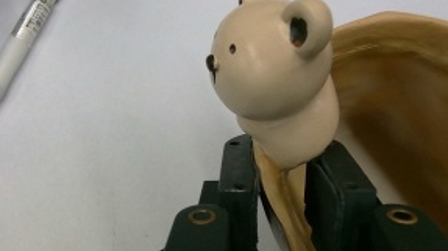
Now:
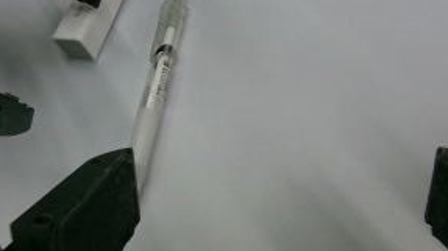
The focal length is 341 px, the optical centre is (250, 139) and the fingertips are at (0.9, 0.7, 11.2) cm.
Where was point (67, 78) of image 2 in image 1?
out of view
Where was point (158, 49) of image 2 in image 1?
out of view
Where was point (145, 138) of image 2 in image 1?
[8, 64]
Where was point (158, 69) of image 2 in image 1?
[34, 4]
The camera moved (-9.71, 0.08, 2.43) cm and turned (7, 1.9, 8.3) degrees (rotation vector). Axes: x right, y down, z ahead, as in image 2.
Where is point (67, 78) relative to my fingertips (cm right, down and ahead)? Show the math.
Match in image 1: out of view, so can't triangulate
Depth ≈ 20.2 cm
Right of the camera = (x - centre x) × depth / focal length = (67 - 250) × 20.2 / 341 = -10.8 cm
Down from the camera = (y - centre y) × depth / focal length = (78 - 139) × 20.2 / 341 = -3.6 cm
Offset = (right, down, depth) - fingertips = (-10.8, -3.6, 20.2) - (0.9, 0.7, 11.2) = (-11.7, -4.3, 9.0) cm
Would closing now pinch that exact spot? no
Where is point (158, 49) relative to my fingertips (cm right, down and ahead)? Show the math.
Match in image 1: out of view, so can't triangulate
Depth ≈ 18.9 cm
Right of the camera = (x - centre x) × depth / focal length = (158 - 250) × 18.9 / 341 = -5.1 cm
Down from the camera = (y - centre y) × depth / focal length = (49 - 139) × 18.9 / 341 = -5.0 cm
Offset = (right, down, depth) - fingertips = (-5.1, -5.0, 18.9) - (0.9, 0.7, 11.2) = (-6.0, -5.7, 7.7) cm
Would closing now pinch that exact spot? no
